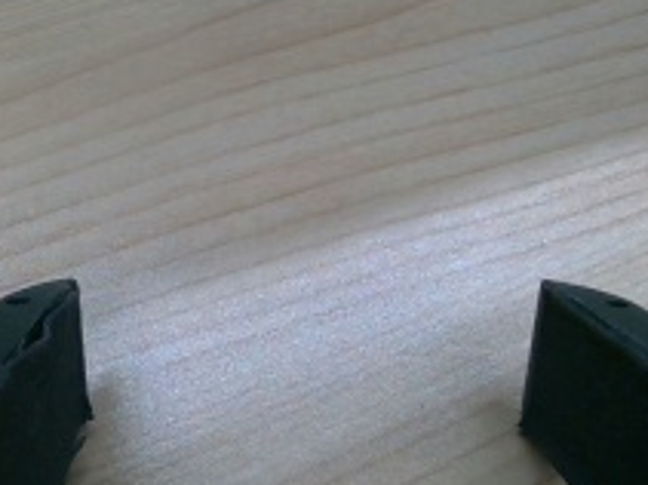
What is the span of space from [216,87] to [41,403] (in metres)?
0.087

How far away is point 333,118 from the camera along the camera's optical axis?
0.459 ft

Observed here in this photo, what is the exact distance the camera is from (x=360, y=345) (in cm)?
11.3

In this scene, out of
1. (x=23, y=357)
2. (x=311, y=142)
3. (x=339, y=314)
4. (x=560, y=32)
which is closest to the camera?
(x=23, y=357)

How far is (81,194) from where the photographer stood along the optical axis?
123mm

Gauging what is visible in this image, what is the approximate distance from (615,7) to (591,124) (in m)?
0.039

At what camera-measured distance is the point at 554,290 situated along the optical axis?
91 millimetres

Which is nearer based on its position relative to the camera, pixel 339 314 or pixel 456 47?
pixel 339 314

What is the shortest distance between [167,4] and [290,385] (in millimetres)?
96

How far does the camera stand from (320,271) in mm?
120

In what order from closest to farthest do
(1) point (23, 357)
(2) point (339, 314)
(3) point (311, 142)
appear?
(1) point (23, 357)
(2) point (339, 314)
(3) point (311, 142)

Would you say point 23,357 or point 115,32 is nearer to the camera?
point 23,357

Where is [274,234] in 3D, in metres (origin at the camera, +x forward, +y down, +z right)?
(0.123, -0.001, -0.009)

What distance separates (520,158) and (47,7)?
10.9 cm

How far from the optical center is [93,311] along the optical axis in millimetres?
111

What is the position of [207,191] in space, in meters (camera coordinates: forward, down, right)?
(0.127, -0.010, -0.023)

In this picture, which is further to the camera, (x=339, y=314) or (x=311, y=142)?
(x=311, y=142)

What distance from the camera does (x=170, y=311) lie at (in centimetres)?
11.2

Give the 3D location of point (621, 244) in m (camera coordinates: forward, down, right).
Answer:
(0.130, 0.001, 0.054)

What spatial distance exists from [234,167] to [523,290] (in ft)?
0.190

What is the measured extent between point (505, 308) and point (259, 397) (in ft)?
0.150

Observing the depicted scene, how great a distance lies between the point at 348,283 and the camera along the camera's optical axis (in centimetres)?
11.9

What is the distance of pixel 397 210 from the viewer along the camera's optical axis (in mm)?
129
